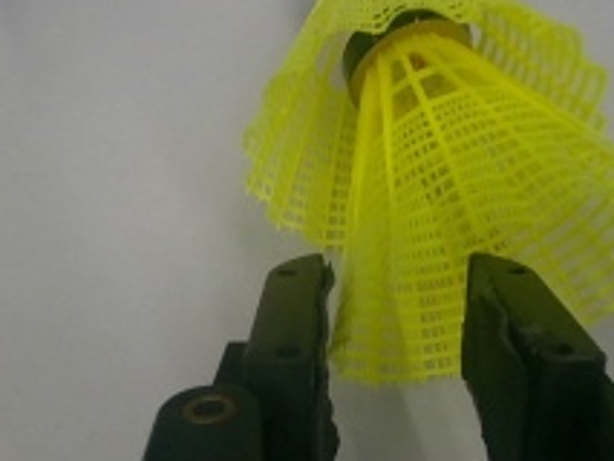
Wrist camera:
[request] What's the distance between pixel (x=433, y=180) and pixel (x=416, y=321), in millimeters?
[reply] 27 mm.
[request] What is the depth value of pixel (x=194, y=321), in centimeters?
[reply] 13.5 cm.
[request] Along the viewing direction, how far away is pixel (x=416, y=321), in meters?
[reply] 0.111 m.
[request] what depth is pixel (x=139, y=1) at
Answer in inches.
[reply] 6.4 in.
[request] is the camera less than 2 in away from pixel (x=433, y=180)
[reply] No.
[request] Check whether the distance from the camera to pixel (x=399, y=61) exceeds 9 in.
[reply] No.
